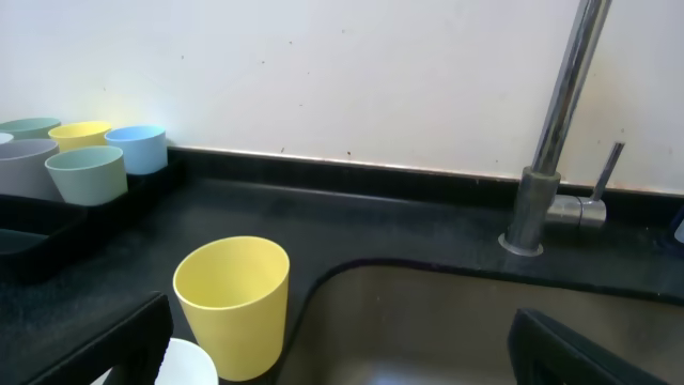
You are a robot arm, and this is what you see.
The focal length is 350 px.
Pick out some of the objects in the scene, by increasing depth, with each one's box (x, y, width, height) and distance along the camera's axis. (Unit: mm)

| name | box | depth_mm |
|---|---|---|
| yellow cup | [173, 236, 117, 145] | 279 |
| metal sink | [277, 266, 407, 119] | 372 |
| metal faucet | [499, 0, 125, 257] | 373 |
| light green cup | [45, 145, 82, 61] | 387 |
| gray cup | [0, 139, 62, 62] | 408 |
| black tray | [0, 157, 185, 126] | 412 |
| yellow cup | [48, 122, 63, 30] | 474 |
| light blue cup | [105, 125, 63, 50] | 482 |
| light blue cup | [0, 118, 61, 22] | 526 |

